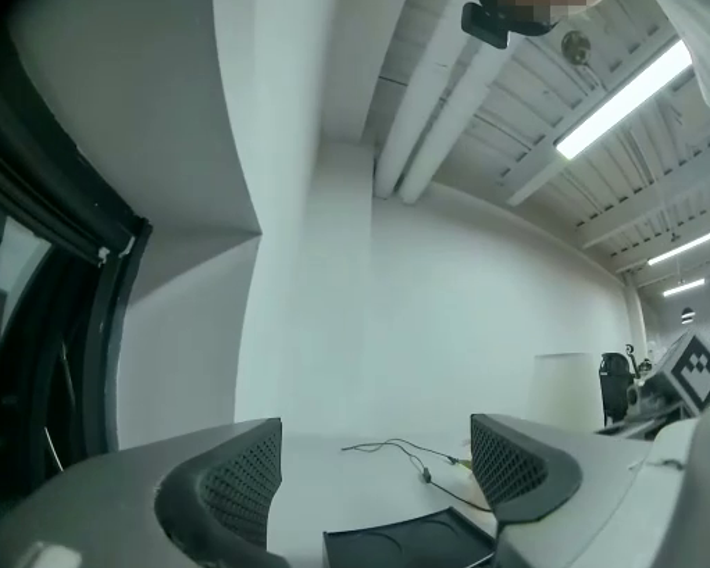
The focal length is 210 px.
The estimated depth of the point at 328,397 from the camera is 85.7 cm.
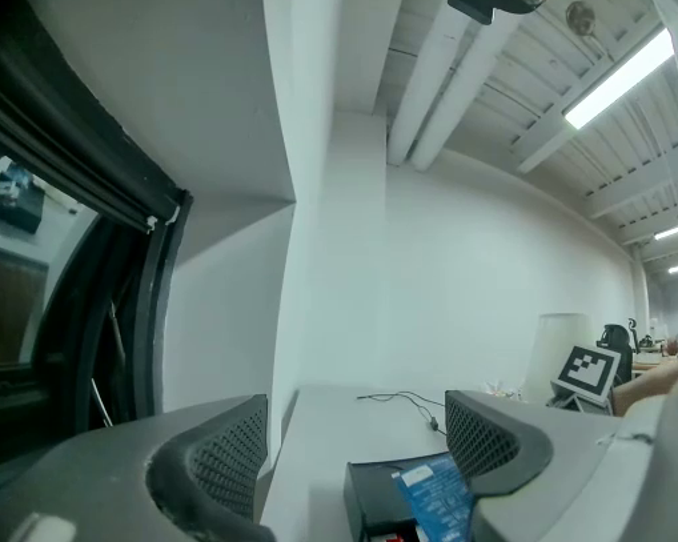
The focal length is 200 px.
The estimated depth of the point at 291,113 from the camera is 29.3 cm.
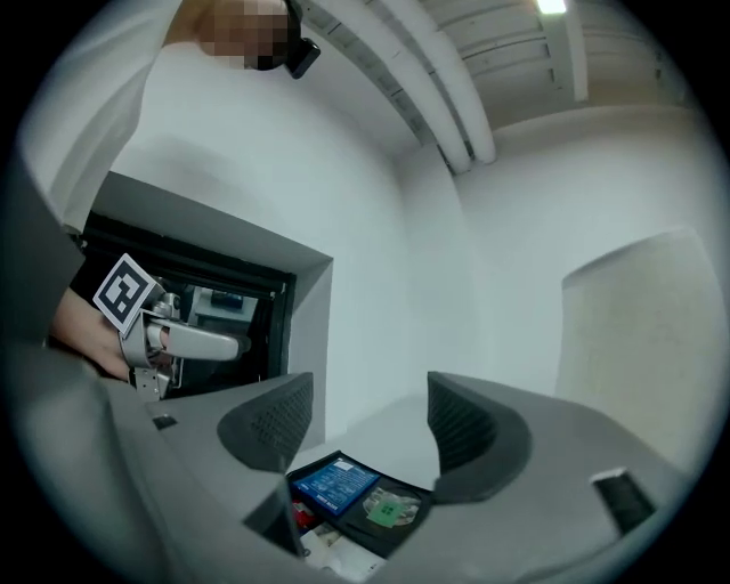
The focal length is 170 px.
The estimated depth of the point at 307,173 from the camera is 55.4 cm.
